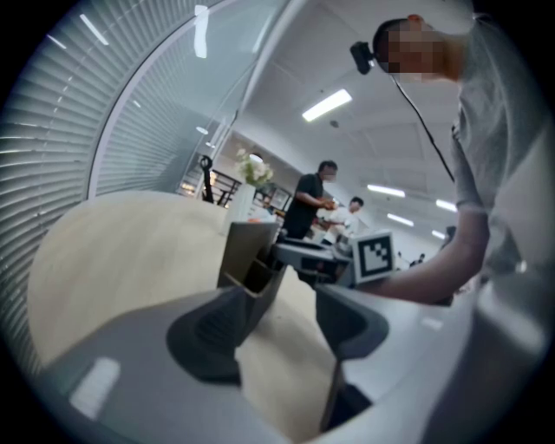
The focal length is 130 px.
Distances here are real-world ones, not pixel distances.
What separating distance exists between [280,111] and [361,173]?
11.505 feet

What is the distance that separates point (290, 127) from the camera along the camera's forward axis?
328.8 cm

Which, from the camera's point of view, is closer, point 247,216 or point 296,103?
point 247,216

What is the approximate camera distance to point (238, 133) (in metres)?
2.892

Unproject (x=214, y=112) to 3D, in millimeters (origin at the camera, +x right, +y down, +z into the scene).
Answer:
(-652, -1112, 1009)

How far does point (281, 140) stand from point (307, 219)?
2969 mm

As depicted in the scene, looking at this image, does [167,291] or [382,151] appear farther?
[382,151]

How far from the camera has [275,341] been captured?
173 mm

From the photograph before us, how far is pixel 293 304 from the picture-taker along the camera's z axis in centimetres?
28.4

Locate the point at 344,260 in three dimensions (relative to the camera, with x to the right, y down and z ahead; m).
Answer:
(0.092, 0.054, 0.168)

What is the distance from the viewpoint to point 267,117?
2994 mm

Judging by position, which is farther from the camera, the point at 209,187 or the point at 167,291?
the point at 209,187

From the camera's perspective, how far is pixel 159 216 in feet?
1.117

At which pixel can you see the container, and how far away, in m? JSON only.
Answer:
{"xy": [247, 254], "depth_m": 0.191}

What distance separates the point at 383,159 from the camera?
3011mm

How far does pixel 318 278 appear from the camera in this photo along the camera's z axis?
0.694 feet

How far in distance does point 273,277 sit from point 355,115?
381.4 cm

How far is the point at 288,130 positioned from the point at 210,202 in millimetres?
3163
